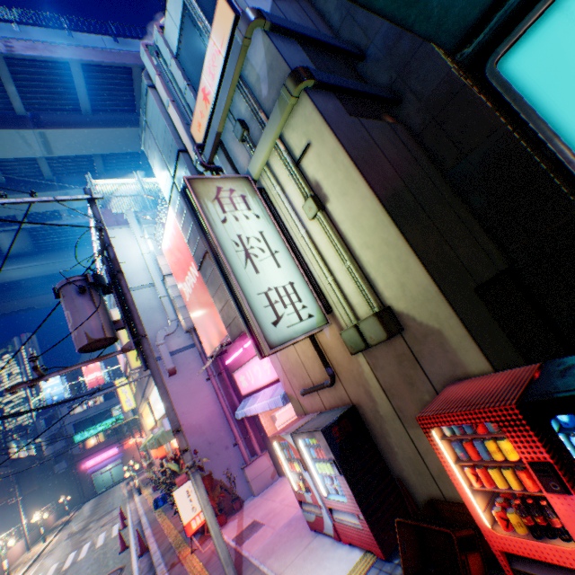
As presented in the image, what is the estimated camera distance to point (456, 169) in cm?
544

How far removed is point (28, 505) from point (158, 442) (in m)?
46.1

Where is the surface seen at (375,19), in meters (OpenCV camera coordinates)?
(1.81, -5.50, 5.89)

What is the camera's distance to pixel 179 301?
1159 cm

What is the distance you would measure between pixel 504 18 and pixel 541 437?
117 inches

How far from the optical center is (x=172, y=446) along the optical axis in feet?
48.4

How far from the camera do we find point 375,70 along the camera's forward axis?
6164 mm

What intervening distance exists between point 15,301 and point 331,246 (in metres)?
43.1

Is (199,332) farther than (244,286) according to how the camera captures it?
Yes

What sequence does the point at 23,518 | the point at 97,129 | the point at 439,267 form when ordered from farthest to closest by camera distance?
1. the point at 23,518
2. the point at 97,129
3. the point at 439,267

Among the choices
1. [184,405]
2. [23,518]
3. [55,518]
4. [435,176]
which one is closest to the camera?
[435,176]

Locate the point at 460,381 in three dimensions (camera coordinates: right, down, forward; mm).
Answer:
(2214, 1202, 3680)

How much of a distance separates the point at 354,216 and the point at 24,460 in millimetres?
56394

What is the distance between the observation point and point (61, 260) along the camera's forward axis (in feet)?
102

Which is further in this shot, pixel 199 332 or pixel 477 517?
pixel 199 332

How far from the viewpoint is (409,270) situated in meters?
3.95

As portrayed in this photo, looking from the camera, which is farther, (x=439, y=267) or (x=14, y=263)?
(x=14, y=263)

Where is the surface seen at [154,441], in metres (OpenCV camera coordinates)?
(-5.19, 6.03, 11.25)

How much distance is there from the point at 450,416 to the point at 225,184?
498 cm

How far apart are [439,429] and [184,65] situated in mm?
9519

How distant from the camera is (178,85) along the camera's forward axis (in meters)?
7.45

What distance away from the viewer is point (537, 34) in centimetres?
119

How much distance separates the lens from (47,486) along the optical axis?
67.9 meters
